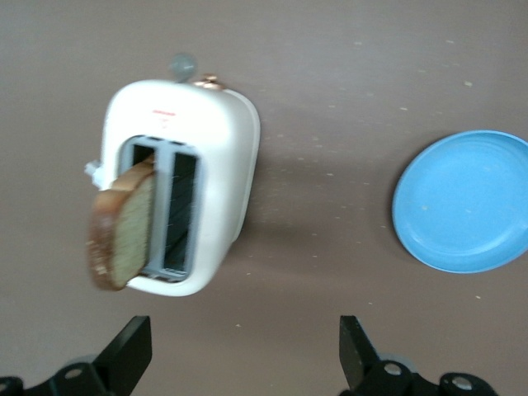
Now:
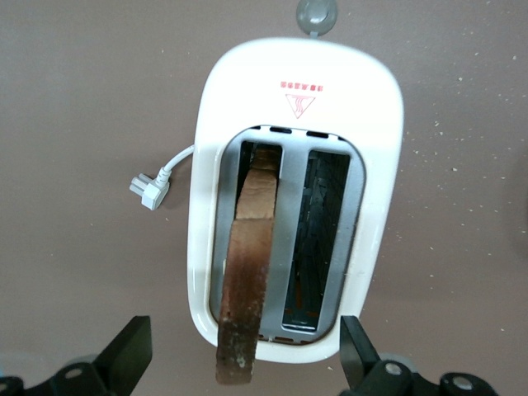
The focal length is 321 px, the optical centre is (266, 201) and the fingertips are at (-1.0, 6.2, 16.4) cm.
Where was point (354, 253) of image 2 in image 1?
[202, 221]
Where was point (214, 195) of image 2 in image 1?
[113, 177]
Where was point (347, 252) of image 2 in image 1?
[198, 220]
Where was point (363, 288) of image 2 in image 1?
[212, 245]
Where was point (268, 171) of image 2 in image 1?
[148, 164]
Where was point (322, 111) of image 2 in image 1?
[177, 128]
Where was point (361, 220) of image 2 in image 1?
[206, 200]
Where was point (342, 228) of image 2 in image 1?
[195, 204]
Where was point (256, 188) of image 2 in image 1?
[131, 173]
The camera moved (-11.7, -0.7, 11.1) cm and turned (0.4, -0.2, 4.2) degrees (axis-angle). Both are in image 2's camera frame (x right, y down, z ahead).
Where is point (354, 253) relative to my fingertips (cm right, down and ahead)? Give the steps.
Match in image 1: (202, 221)
Lens distortion: small
With the camera's turn undone = (202, 221) rotated by (-0.4, 0.2, -4.2) degrees = (205, 228)
Shift in x = 205 - 354 = -149 px
Pixels from centre = 205 - 266 = -61 px
Depth = (focal length · move right - pixels from centre · move ahead) / shift = (321 · (-11.7) - (-61) · 11.1) / (-149) = (-3755.7 - (-677.1)) / (-149) = -3078.6 / (-149) = 20.7 cm
Right of the camera = (x - centre x) · depth / focal length = (354 - 266) · 20.7 / 321 = 5.7 cm
Down from the camera = (y - centre y) · depth / focal length = (253 - 201) · 20.7 / 321 = 3.4 cm
Offset = (right, down, depth) - fingertips = (5.7, 3.4, 20.7) - (-1.0, 6.2, 16.4) = (6.7, -2.8, 4.3) cm
If I closed now, would that point be between the fingertips? no
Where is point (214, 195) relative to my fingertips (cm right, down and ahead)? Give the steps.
Match in image 1: (113, 177)
Lens distortion: small
With the camera's turn undone = (113, 177) rotated by (-0.4, 0.2, -4.2) degrees = (113, 190)
Shift in x = 113 - 214 = -101 px
Pixels from centre = 113 - 266 = -153 px
Depth = (focal length · move right - pixels from centre · move ahead) / shift = (321 · (-11.7) - (-153) · 11.1) / (-101) = (-3755.7 - (-1698.3)) / (-101) = -2057.4 / (-101) = 20.4 cm
Right of the camera = (x - centre x) · depth / focal length = (214 - 266) · 20.4 / 321 = -3.3 cm
Down from the camera = (y - centre y) · depth / focal length = (195 - 201) · 20.4 / 321 = -0.4 cm
Offset = (right, down, depth) - fingertips = (-3.3, -0.4, 20.4) - (-1.0, 6.2, 16.4) = (-2.3, -6.6, 4.0) cm
If I closed now, would that point be between the fingertips? no
